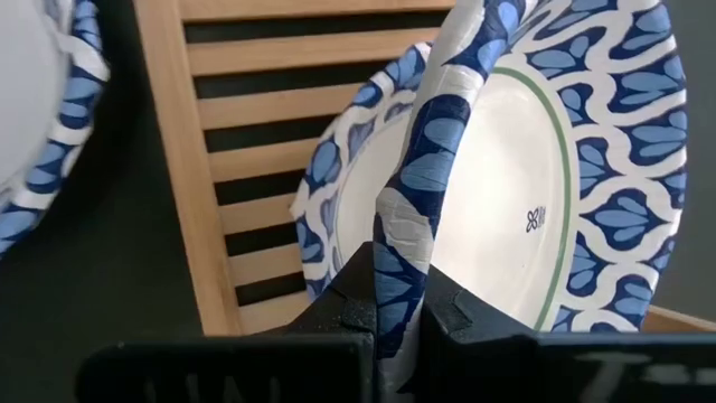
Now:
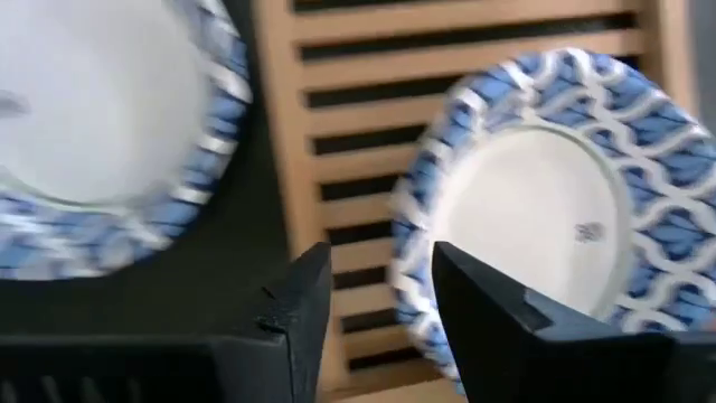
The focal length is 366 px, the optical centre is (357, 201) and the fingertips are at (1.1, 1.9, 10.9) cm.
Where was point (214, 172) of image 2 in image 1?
[61, 168]
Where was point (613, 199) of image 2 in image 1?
[563, 177]
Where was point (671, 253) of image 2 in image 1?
[614, 237]
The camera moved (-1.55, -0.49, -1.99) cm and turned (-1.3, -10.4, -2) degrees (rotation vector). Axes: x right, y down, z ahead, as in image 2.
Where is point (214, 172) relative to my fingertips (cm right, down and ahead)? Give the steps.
Same point in image 1: (61, 168)
Lens distortion: small
Without the rotation = (61, 168) rotated by (1.3, 10.4, 2) degrees = (158, 156)
Disparity in x = 158 - 214 = -56 px
Pixels from centre = 158 - 357 = -199 px
Depth = (focal length * move right - pixels from centre * move ahead) / disparity = (366 * (-1.55) - (-199) * (-1.99)) / (-56) = (-567.3 - 396.01) / (-56) = -963.31 / (-56) = 17.2 cm
Right of the camera = (x - centre x) * depth / focal length = (214 - 357) * 17.2 / 366 = -6.7 cm
Down from the camera = (y - centre y) * depth / focal length = (172 - 201) * 17.2 / 366 = -1.4 cm
From the fingertips = (right, down, depth) - fingertips = (-6.7, -1.4, 17.2) - (1.1, 1.9, 10.9) = (-7.8, -3.3, 6.3) cm
Would the fingertips close on that exact spot? no
